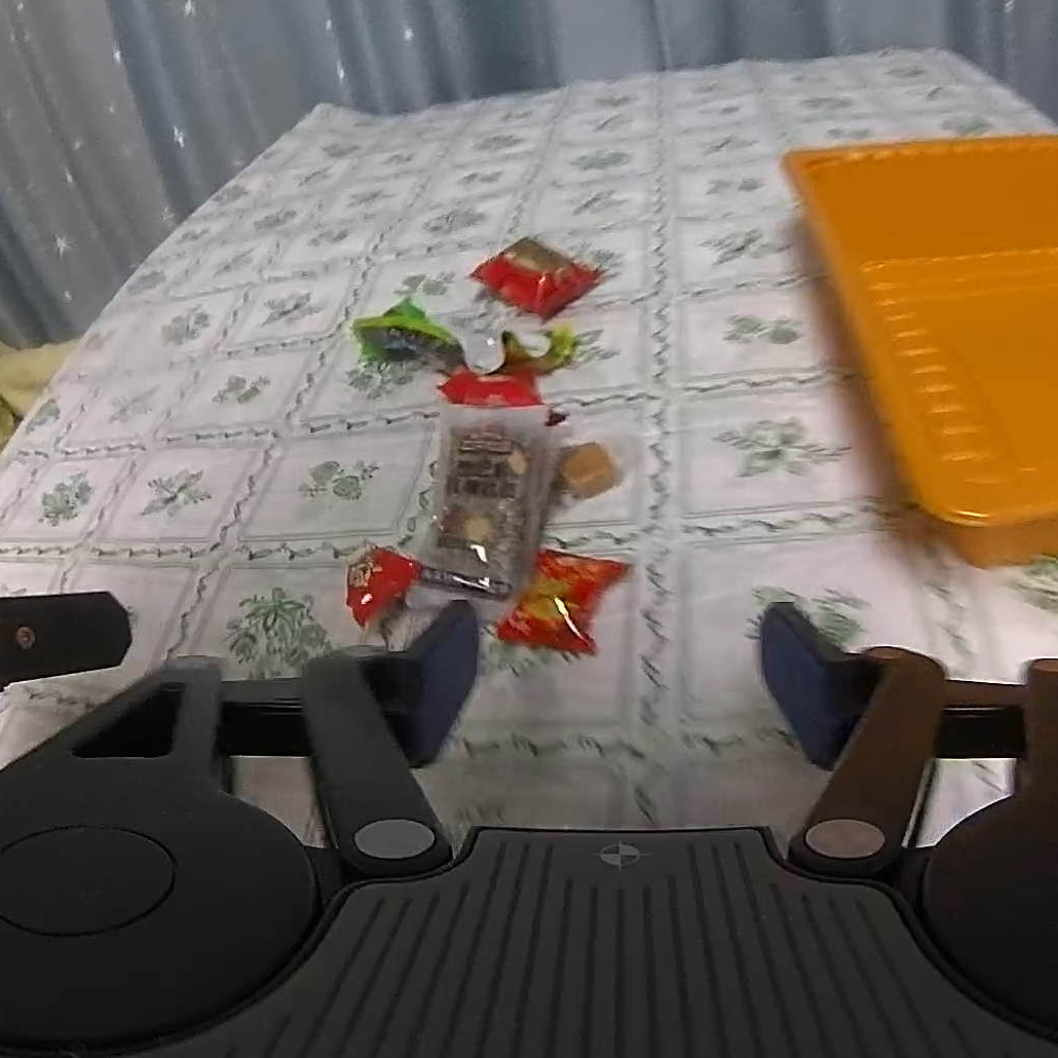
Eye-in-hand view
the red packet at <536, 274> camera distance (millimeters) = 416
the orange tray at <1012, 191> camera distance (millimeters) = 385
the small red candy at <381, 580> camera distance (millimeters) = 269
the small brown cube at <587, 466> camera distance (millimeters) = 314
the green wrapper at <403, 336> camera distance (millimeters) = 394
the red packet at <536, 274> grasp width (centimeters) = 4.0
